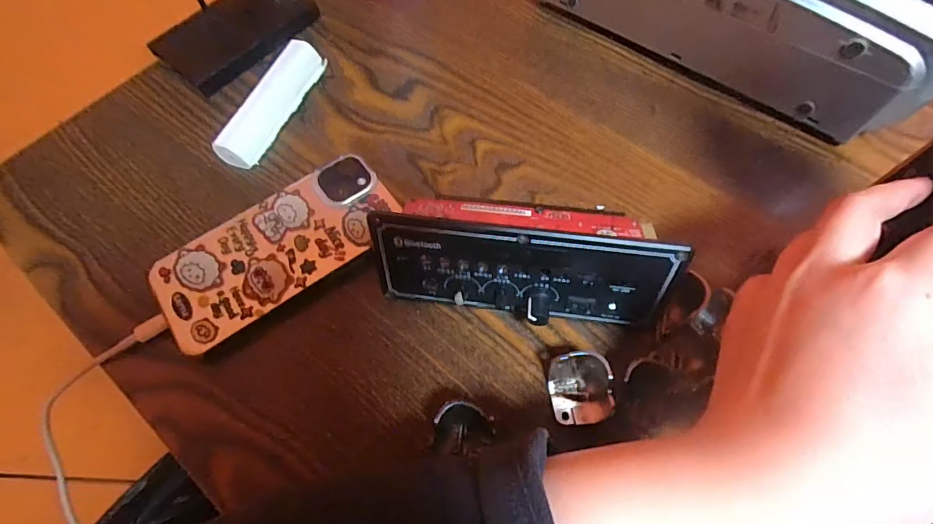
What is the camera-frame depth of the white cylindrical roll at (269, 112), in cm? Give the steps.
Edge pixels: (313, 47), (226, 163)
Actual size across the view ≈ 9.9 cm
Size in pixels = √((313 − 226)² + (163 − 47)²) = 145 px
Focal length ≈ 470 px
Distance from the camera = focal length × actual size ÷ size in pixels = 470 × 9.9 ÷ 145 = 32.1 cm
